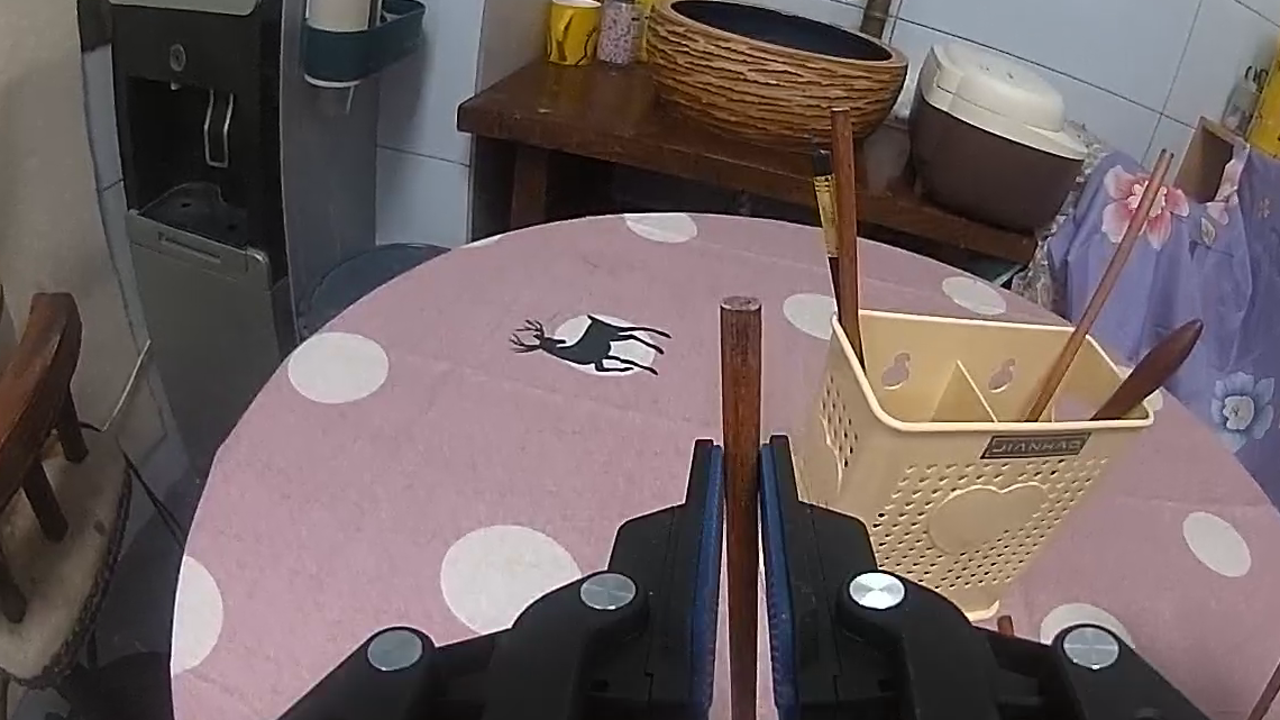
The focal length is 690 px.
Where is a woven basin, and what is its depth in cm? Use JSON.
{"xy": [761, 74], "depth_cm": 82.8}
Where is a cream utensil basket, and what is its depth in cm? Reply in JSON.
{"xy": [961, 500], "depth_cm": 26.0}
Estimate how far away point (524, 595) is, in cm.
29.6
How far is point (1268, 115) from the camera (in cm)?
97.9
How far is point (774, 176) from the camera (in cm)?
85.2
